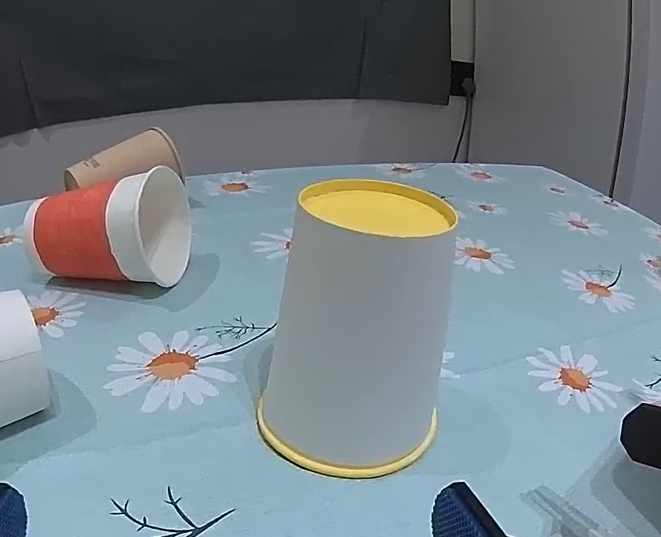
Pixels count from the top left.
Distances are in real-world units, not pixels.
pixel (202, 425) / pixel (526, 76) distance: 108.5 cm
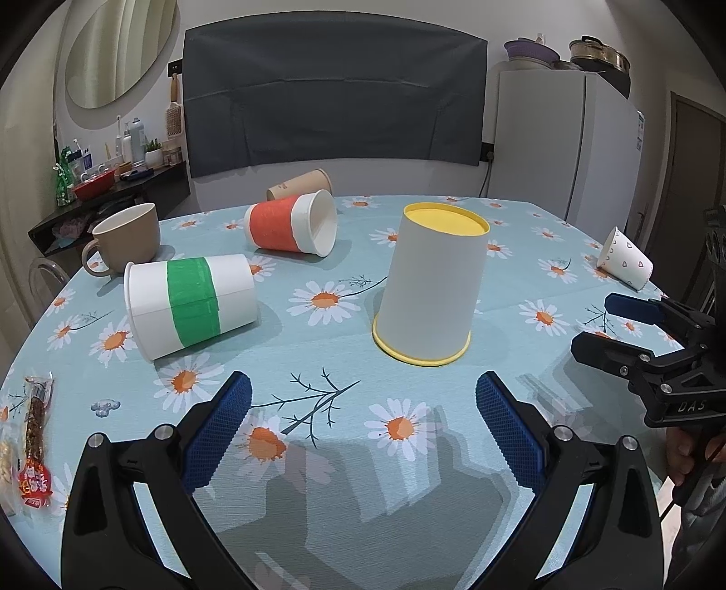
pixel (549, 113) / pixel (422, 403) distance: 106.7 cm
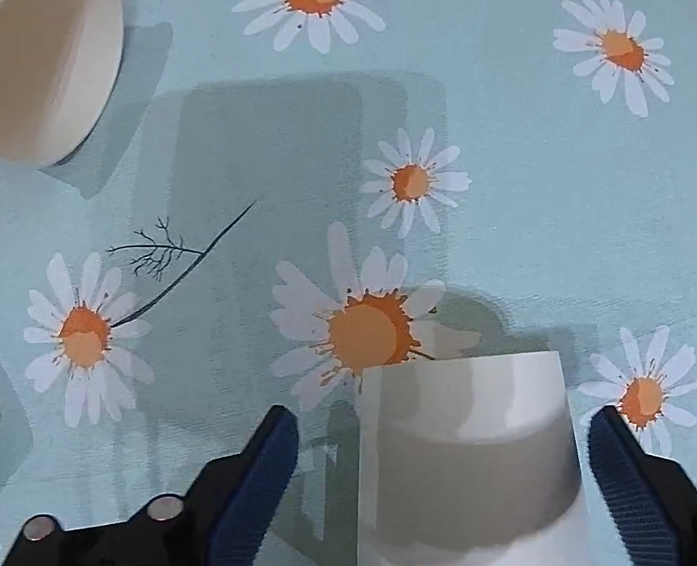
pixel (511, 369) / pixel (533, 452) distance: 1.9 cm
